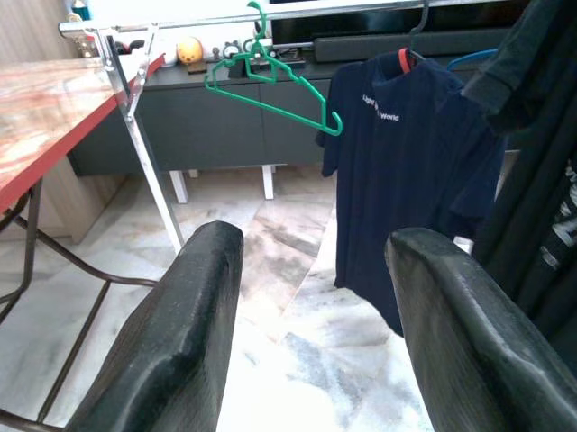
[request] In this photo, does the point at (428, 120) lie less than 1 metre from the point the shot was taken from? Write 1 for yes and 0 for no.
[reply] 1
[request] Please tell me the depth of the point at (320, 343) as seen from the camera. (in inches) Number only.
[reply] 39.9
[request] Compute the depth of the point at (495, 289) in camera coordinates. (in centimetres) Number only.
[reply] 6.8
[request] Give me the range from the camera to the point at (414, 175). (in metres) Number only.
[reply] 0.638
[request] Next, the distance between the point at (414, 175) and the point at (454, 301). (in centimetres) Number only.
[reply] 60.8
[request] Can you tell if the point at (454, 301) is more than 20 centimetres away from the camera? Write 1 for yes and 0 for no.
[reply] 0
